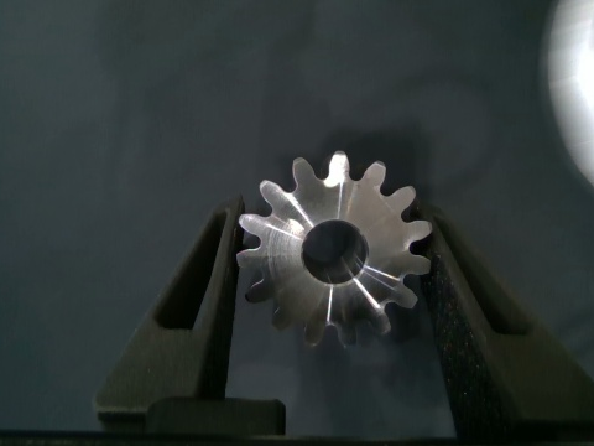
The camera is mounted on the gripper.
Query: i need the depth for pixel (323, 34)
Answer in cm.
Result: Around 15.8 cm.
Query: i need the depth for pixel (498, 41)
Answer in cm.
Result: Around 15.3 cm.
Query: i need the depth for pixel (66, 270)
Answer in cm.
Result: Around 18.3 cm.
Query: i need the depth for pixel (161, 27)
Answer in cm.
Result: Around 16.2 cm.
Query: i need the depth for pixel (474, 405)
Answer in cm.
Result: Around 7.9 cm.
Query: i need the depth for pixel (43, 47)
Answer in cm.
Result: Around 16.8 cm.
